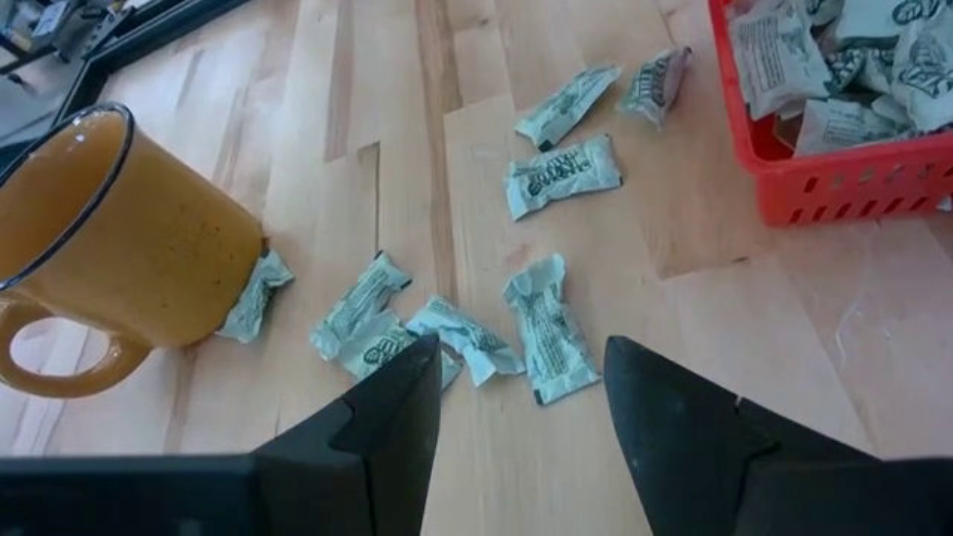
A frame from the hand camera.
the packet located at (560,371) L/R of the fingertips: Right.
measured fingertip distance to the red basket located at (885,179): 12.7 centimeters.
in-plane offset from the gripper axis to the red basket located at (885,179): Right 11.2 centimeters; up 3.2 centimeters.
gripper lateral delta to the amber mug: Left 17.3 centimeters.
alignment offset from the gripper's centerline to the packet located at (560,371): Right 2.1 centimeters; down 4.5 centimeters.
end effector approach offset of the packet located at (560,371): 6.6 centimeters.
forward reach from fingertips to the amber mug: 11.5 centimeters.
